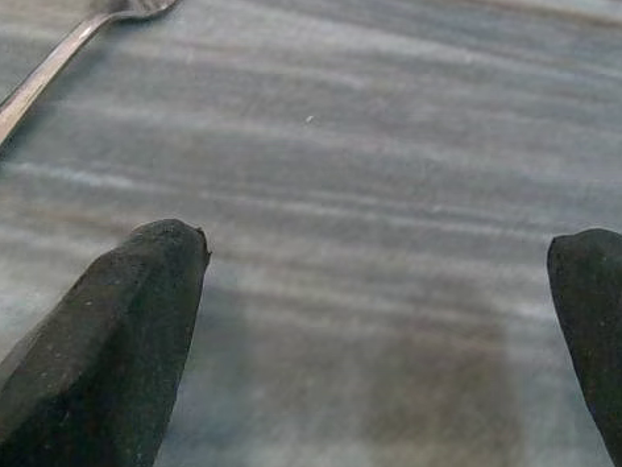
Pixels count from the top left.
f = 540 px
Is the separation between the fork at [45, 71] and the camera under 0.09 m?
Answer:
Nope
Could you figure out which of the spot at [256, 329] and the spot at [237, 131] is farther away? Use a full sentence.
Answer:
Ranking the spot at [256, 329] and the spot at [237, 131] by depth, the farther comes out as the spot at [237, 131].
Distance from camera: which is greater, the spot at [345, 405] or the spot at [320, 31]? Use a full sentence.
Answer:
Comparing how far the spot at [345, 405] and the spot at [320, 31] are from the camera, the farther is the spot at [320, 31].
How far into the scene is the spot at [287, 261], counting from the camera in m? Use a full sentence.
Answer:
The camera's distance to the spot at [287, 261] comes out to 0.116 m.
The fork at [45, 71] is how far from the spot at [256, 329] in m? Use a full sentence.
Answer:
In the real scene, the spot at [256, 329] and the fork at [45, 71] are separated by 0.090 m, point to point.
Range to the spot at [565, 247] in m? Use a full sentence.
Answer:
The spot at [565, 247] sits 0.096 m from the camera.
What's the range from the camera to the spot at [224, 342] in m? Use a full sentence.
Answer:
From where the picture was taken, the spot at [224, 342] is about 0.103 m away.
